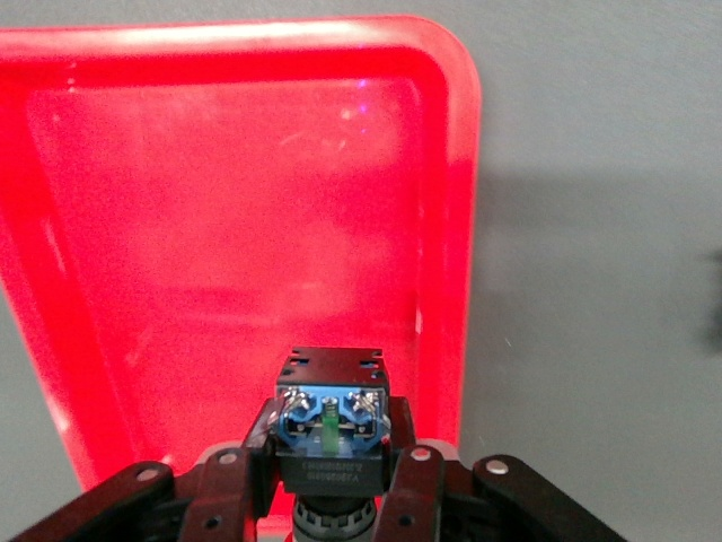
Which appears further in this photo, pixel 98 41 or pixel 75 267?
pixel 75 267

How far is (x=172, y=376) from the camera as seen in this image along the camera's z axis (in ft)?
1.011

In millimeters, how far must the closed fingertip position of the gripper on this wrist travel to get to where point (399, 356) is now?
137

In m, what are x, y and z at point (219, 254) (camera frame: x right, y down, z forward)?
(-0.090, -0.013, 0.270)

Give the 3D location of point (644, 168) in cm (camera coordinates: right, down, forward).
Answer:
(15.9, -6.1, 24.6)

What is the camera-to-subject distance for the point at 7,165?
0.237 m

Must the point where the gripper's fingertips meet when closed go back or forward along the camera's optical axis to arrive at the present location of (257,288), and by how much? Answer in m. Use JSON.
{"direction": "forward", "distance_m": 0.114}

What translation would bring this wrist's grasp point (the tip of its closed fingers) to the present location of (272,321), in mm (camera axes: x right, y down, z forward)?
(-50, -32, 124)

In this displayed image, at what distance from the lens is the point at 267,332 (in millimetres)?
291

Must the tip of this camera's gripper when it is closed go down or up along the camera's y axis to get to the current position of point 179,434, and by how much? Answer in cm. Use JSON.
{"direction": "down", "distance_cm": 5.7}

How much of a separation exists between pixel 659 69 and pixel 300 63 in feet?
0.610

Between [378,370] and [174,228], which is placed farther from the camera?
[174,228]

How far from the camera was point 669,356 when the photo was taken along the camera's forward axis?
11.61 inches

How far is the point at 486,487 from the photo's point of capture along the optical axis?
10.5 centimetres

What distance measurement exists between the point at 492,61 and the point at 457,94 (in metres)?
0.041

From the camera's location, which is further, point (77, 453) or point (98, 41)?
point (77, 453)

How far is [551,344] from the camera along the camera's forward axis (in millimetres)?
293

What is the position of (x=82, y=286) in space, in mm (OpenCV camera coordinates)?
(-182, 7, 281)

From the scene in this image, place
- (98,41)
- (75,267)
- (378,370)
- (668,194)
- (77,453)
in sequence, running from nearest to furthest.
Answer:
(378,370), (98,41), (668,194), (75,267), (77,453)

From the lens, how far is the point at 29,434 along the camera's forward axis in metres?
0.332

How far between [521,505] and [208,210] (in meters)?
0.226

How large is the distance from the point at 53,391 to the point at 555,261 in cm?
33.1

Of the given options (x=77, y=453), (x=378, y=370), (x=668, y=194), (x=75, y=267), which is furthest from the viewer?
(x=77, y=453)

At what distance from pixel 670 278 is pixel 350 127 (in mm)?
219

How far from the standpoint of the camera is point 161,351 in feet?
0.984

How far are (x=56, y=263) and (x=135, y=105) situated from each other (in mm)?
112

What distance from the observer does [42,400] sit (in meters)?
0.319
